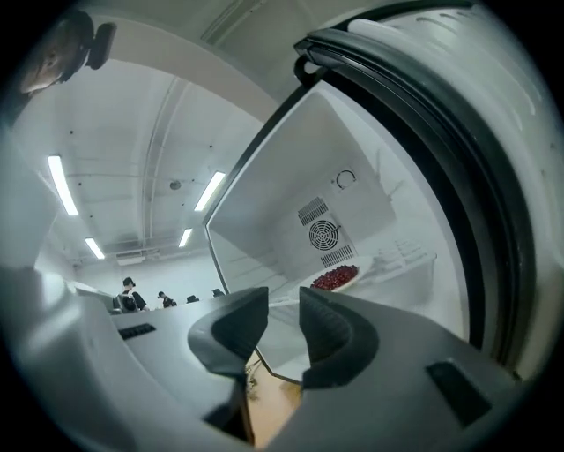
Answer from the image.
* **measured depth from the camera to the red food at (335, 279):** 19 centimeters.
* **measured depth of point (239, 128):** 221 centimeters.
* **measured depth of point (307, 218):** 37 centimeters.
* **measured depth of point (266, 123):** 17 centimeters.
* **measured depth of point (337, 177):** 30 centimeters.
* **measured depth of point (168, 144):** 171 centimeters.
